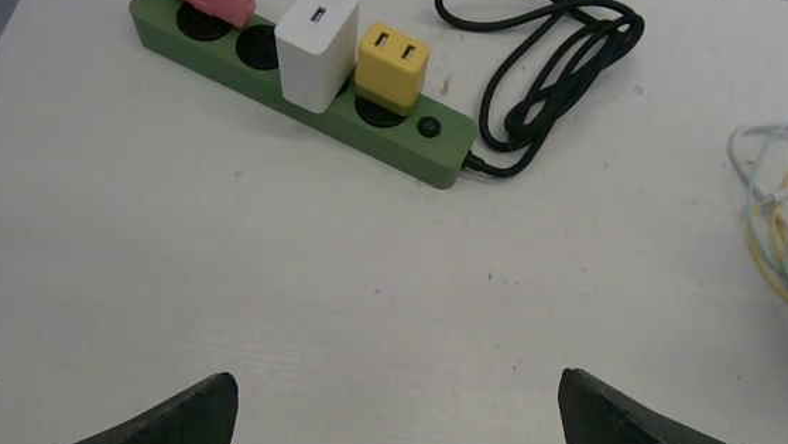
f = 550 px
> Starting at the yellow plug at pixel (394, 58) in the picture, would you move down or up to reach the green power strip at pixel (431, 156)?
down
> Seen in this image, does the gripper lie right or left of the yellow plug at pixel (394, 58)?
right
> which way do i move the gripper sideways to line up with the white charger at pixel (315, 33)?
left
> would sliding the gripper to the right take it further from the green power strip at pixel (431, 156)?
no
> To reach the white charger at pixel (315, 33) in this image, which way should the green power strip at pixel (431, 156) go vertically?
up
